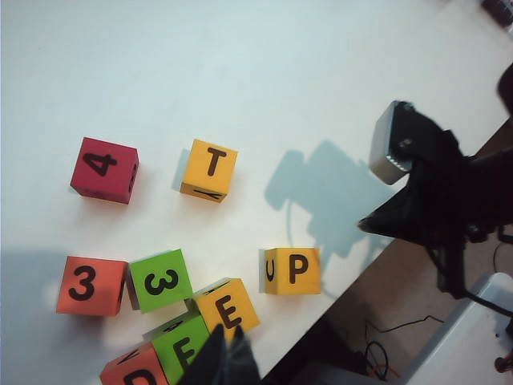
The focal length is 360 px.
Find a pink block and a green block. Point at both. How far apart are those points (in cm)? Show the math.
Pink block: at (104, 169), depth ≈ 36.1 cm
Green block: at (161, 281), depth ≈ 35.5 cm
Difference in the image plane ≈ 12.3 cm
Depth difference = 36.1 − 35.5 = 0.6 cm
Total distance = √(difference in the image plane² + depth difference²) = √(12.3² + 0.6²) = 12.3 cm
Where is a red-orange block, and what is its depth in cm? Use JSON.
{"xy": [90, 287], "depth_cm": 33.8}
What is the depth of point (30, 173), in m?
0.39
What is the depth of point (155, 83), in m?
0.45
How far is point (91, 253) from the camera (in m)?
0.39
